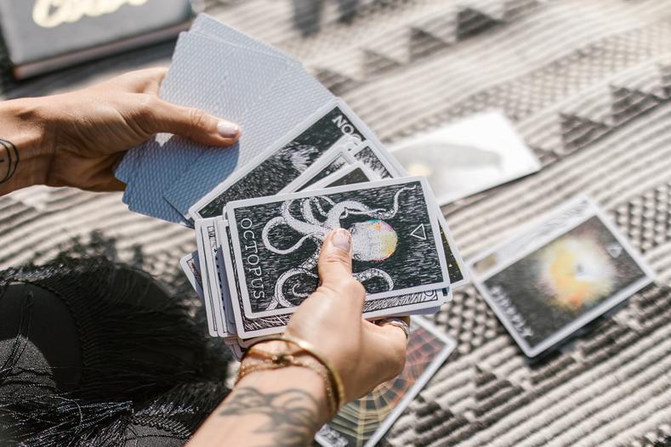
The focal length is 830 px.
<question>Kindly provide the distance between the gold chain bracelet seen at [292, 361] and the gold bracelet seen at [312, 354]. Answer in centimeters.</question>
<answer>1.2 centimeters</answer>
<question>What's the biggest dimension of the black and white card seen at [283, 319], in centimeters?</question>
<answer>My estimate is 13.4 centimeters.</answer>
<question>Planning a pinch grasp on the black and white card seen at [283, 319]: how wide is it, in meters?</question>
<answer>0.078 meters</answer>
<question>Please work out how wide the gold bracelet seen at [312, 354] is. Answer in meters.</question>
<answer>It measures about 0.053 meters.</answer>
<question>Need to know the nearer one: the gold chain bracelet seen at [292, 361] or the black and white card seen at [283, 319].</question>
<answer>the gold chain bracelet</answer>
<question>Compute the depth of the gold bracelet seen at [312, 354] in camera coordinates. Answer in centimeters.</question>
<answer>Depth: 45.0 centimeters.</answer>
